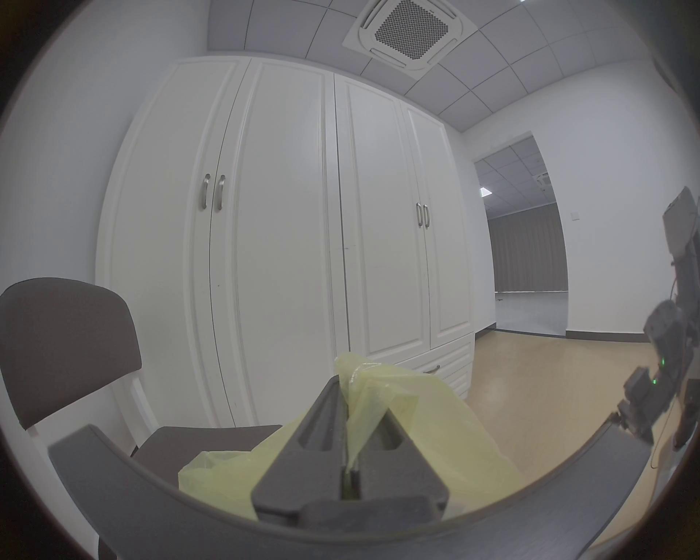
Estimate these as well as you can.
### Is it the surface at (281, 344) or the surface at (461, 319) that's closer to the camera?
surface at (281, 344)

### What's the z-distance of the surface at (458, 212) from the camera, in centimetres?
92.9

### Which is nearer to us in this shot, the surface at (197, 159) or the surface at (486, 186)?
surface at (197, 159)

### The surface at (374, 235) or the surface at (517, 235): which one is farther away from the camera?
surface at (517, 235)

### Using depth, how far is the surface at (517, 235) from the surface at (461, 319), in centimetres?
634.4

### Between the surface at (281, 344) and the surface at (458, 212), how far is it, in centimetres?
106.4

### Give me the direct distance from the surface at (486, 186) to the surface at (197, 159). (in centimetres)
530.8

